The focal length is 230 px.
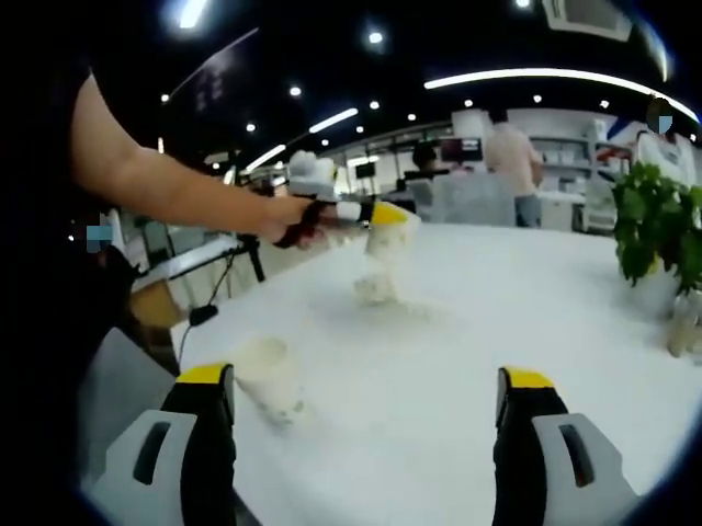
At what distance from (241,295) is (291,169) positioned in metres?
0.49

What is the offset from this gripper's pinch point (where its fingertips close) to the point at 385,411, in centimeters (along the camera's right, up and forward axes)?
(1.6, -11.6, 10.7)

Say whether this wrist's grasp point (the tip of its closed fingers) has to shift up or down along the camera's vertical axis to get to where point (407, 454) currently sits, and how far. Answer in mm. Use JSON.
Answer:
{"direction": "down", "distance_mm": 135}

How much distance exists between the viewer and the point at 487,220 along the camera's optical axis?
982 mm

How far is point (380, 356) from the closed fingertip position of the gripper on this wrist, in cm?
22.1

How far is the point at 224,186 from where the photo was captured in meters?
0.26

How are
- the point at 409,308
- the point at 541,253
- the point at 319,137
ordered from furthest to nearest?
the point at 319,137
the point at 541,253
the point at 409,308

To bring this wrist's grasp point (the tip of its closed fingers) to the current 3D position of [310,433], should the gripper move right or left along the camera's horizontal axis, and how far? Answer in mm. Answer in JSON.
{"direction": "left", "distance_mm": 71}

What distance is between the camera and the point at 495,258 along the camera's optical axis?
60.6cm

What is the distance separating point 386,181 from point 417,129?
1.60 metres

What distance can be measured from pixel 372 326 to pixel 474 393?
22.5cm

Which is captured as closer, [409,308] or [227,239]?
[409,308]

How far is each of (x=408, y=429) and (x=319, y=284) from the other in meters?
0.48

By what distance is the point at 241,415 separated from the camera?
0.24m

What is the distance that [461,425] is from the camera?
0.19 meters

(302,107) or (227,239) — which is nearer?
(227,239)

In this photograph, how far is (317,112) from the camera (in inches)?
152.39

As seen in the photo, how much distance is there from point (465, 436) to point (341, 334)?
27.3cm

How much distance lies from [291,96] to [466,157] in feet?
9.79

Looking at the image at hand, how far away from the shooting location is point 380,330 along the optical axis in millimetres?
397

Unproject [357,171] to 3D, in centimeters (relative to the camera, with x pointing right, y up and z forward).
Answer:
(-12.2, 207.6, 476.0)

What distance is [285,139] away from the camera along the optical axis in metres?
4.90

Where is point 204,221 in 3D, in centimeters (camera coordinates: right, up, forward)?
(-20.8, 5.9, 25.0)

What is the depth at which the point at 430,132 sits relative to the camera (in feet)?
15.96

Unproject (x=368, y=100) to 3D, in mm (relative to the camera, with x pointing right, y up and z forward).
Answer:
(104, 3261, 3690)

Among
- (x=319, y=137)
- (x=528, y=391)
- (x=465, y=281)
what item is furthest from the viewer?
(x=319, y=137)
